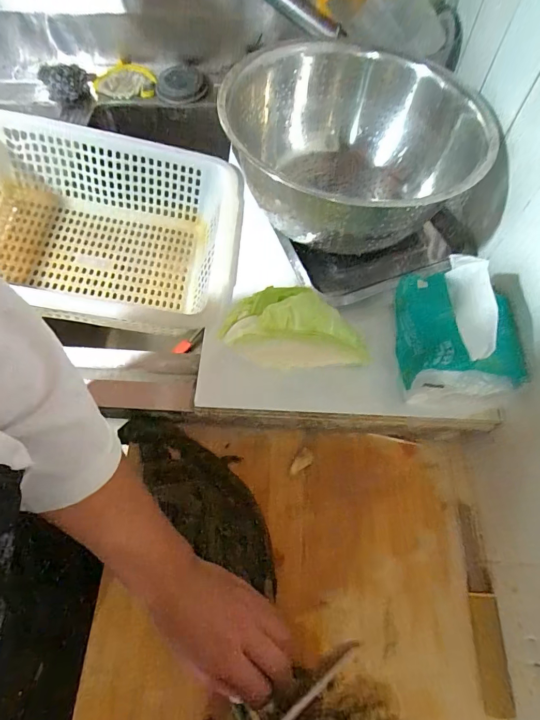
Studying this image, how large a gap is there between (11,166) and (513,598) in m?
0.744

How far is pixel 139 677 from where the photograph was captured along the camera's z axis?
377 mm

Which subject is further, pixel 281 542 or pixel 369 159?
pixel 369 159

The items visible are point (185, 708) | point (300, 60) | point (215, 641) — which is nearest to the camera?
point (215, 641)

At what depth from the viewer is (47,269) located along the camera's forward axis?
53.1cm

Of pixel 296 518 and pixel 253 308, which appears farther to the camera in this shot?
pixel 296 518

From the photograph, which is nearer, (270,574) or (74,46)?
(270,574)

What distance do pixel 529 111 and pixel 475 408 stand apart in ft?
0.910

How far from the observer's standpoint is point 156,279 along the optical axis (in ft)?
1.838

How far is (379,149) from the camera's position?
1.641ft

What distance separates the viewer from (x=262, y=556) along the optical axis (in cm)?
41.4

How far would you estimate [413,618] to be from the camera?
0.399m

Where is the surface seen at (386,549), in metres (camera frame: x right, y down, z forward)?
(0.121, 0.198, 0.430)

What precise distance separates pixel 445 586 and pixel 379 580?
6.4 cm

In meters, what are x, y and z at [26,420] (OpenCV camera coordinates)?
(-0.154, 0.039, 0.261)

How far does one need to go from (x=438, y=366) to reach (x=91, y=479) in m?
0.291

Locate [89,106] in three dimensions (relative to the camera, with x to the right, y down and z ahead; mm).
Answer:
(-300, -420, 684)

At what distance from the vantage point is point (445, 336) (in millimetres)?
371

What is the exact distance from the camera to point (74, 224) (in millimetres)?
569

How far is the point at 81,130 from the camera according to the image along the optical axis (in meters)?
0.511

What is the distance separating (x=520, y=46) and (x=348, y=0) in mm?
322

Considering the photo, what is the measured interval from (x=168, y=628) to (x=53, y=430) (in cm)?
19.7

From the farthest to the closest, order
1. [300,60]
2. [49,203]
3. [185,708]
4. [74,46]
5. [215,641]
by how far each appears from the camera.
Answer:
[74,46] > [49,203] > [300,60] > [185,708] > [215,641]
